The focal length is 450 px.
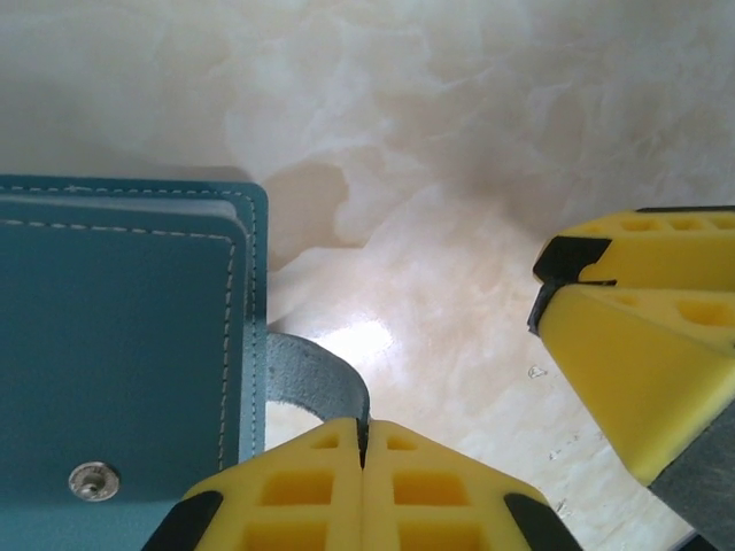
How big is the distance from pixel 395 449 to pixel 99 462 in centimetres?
5.6

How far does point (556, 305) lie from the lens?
105mm

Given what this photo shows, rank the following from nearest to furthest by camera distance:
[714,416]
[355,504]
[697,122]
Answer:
[355,504] < [714,416] < [697,122]

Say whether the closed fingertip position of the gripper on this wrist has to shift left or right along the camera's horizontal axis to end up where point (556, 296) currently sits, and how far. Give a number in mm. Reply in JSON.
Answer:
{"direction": "right", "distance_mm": 45}

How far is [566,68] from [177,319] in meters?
0.148

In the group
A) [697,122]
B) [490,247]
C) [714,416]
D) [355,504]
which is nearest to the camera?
[355,504]

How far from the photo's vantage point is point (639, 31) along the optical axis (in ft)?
0.536

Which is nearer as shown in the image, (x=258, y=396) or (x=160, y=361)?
(x=160, y=361)

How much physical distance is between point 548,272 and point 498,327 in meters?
0.039

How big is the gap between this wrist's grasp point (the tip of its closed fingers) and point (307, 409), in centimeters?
3.3

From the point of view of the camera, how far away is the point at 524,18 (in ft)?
0.455

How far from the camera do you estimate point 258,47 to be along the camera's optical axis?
0.106 m

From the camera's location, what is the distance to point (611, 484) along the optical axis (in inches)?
9.84

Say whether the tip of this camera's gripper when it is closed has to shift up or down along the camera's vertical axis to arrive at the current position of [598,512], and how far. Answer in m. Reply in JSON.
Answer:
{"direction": "down", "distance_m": 0.097}

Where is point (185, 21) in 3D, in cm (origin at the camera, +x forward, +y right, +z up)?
(9.8, -3.8, 5.7)

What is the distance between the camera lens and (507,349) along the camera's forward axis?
6.97 inches

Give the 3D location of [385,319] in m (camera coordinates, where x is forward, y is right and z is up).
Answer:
(0.146, 0.008, -0.013)

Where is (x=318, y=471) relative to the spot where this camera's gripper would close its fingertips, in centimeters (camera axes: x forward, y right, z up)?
(-2.3, -0.7, 0.4)

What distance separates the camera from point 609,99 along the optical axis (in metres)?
0.166

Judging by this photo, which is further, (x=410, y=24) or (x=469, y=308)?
(x=469, y=308)

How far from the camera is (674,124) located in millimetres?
188

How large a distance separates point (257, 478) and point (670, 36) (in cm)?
21.0

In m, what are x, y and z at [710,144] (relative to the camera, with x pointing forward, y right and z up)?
(0.204, 0.160, 0.062)

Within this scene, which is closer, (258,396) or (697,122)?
(258,396)

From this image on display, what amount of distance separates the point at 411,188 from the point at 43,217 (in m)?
0.094

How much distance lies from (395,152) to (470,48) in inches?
1.52

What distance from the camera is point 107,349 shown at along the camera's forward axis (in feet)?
0.260
